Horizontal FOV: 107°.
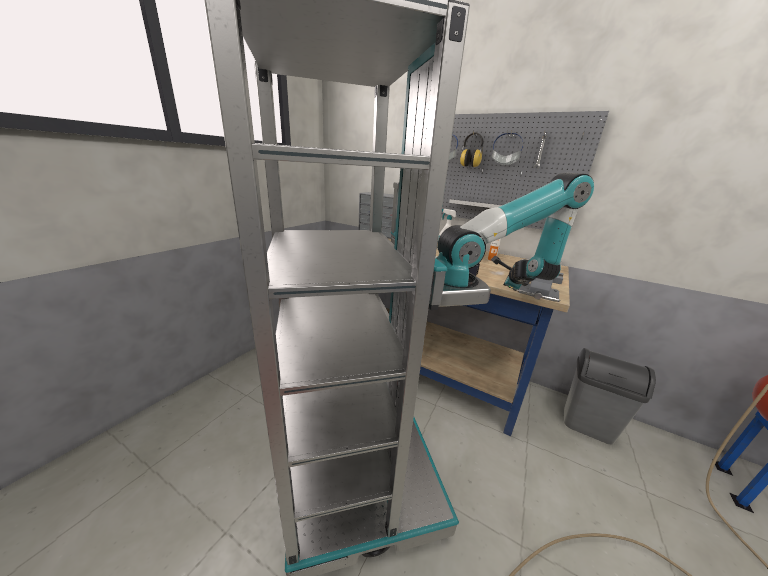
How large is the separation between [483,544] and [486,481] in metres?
0.276

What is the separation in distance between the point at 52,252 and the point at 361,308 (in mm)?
1354

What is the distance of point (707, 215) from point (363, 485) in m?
1.984

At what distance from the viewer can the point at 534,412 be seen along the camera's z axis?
6.036 ft

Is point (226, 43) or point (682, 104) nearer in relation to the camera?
point (226, 43)

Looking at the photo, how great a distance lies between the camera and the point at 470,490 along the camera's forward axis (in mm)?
1371

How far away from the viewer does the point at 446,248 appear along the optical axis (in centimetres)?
79.3

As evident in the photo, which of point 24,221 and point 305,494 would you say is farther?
point 24,221

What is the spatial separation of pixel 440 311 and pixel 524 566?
4.909ft

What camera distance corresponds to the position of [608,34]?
1363 millimetres

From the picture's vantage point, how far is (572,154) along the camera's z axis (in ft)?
5.099

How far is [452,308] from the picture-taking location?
224.5cm

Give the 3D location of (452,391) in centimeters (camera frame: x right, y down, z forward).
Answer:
(47.3, 71.5, 196.9)

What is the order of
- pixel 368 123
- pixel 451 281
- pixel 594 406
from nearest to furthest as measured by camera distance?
pixel 451 281 < pixel 594 406 < pixel 368 123

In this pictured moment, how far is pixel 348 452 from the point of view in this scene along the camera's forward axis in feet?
2.703

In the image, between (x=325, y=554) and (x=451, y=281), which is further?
(x=325, y=554)

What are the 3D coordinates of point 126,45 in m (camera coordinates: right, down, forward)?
(-1.120, -1.055, 1.240)

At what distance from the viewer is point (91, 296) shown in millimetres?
1354

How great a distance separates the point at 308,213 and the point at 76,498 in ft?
6.789

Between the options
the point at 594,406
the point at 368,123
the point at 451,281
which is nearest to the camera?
the point at 451,281

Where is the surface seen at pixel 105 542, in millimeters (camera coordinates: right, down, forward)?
(-1085, 991, 1110)

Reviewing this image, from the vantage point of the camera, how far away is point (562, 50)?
1461mm

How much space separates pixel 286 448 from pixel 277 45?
97.0cm
